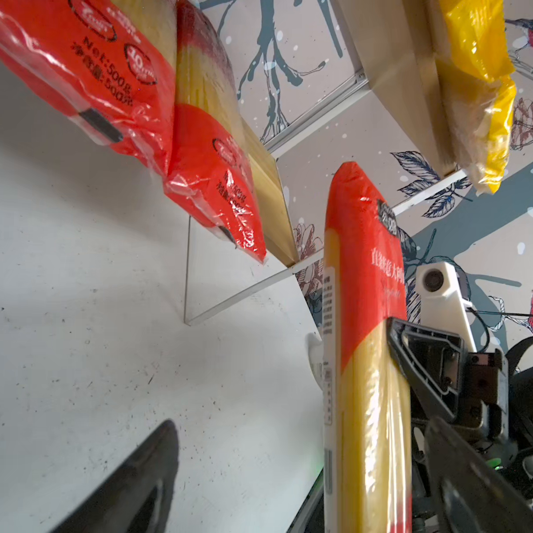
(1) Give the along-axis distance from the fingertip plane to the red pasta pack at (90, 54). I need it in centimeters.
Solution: 9.4cm
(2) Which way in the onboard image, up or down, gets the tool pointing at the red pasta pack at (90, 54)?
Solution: up
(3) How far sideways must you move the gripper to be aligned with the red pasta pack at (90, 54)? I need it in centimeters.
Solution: 9.0cm to the left
